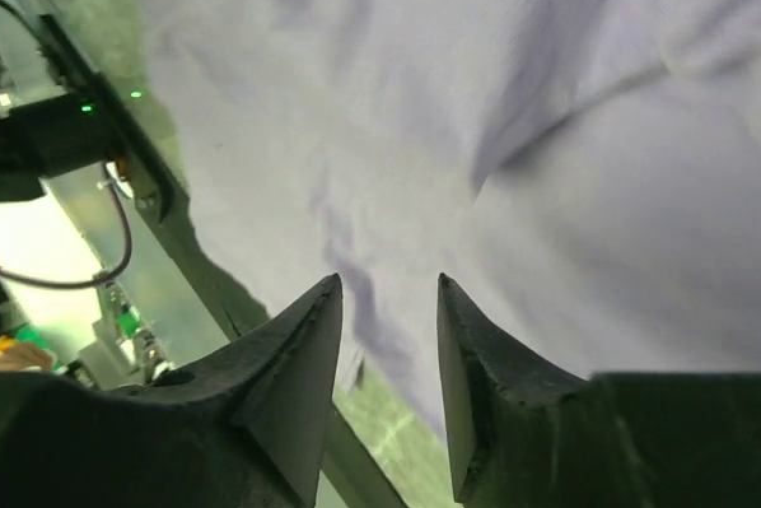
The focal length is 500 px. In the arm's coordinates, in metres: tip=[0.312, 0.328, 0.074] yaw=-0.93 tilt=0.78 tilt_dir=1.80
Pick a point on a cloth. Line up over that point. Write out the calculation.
Cloth: at (546, 113)
Where the gripper would land: (491, 215)
Error right in the image ≈ 0.016 m
Error up in the image ≈ 0.043 m
Image right, in the arm's axes = (cos(yaw), sin(yaw)) = (cos(-0.93), sin(-0.93)) = (0.598, -0.802)
Image up, in the arm's axes = (-sin(yaw), cos(yaw)) = (0.802, 0.598)
Move = error right · image right + error up · image up = 0.016 · (0.598, -0.802) + 0.043 · (0.802, 0.598) = (0.044, 0.013) m
Target = tip + move = (0.312, 0.328) + (0.044, 0.013) = (0.356, 0.341) m
Distance to move = √(0.044² + 0.013²) = 0.046 m
Lined up before the move (within 0.02 m)? 0.046 ≥ 0.02, so no
